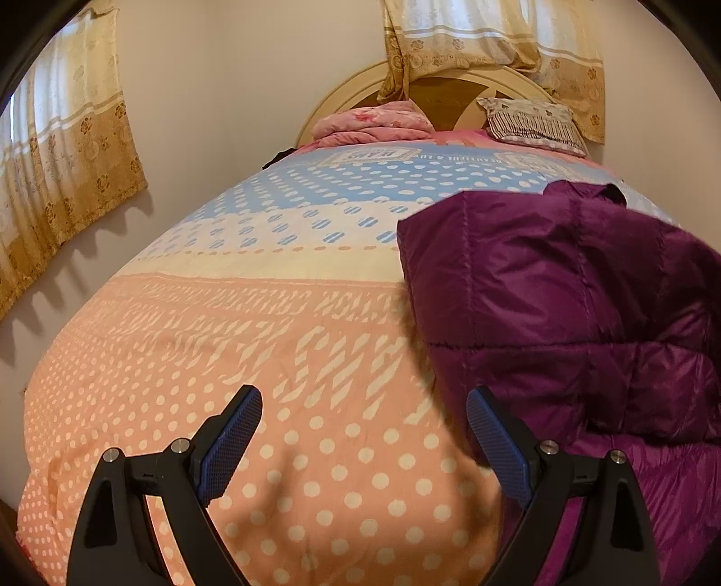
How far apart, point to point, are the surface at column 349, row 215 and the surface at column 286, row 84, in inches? 67.6
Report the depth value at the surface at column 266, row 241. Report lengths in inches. 15.4
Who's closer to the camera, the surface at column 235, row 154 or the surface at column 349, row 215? surface at column 349, row 215
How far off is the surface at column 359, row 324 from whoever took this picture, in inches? 9.3
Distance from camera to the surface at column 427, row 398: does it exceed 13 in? no
